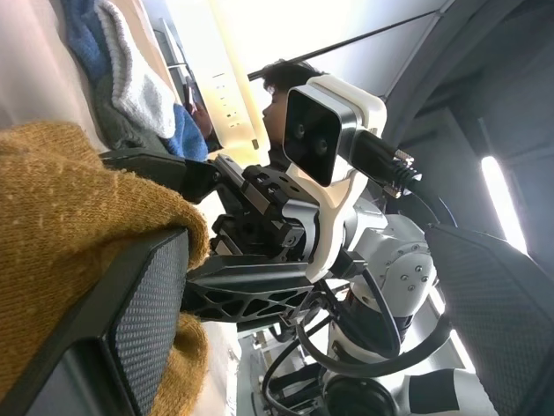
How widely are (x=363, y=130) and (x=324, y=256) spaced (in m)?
0.07

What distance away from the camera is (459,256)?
0.09 meters

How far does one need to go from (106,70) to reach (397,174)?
0.21 metres

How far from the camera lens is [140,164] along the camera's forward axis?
163 mm

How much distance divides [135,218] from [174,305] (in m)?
0.02

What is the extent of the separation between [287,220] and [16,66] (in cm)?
14.4

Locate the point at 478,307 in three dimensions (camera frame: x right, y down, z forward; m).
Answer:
(0.045, 0.022, 0.075)

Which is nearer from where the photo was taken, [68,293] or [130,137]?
[68,293]

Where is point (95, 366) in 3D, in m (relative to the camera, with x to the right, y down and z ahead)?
(-0.031, 0.027, 0.058)

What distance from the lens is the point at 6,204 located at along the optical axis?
0.07 metres

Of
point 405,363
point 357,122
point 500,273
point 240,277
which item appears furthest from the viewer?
point 405,363

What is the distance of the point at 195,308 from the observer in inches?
4.56

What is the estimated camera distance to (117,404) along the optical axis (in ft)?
0.20

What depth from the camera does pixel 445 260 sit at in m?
0.09

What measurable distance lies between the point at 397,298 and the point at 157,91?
0.774ft

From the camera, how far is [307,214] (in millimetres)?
169

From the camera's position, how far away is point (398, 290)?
23.9cm

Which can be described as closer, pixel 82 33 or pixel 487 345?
pixel 487 345

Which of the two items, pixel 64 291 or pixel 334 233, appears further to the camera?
pixel 334 233

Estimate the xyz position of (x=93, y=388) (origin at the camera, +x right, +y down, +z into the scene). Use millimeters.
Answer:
(-31, 31, 58)

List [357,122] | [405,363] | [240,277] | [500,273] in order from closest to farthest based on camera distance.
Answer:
[500,273]
[240,277]
[357,122]
[405,363]

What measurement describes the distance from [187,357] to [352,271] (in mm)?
121

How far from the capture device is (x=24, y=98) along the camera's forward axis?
155 millimetres
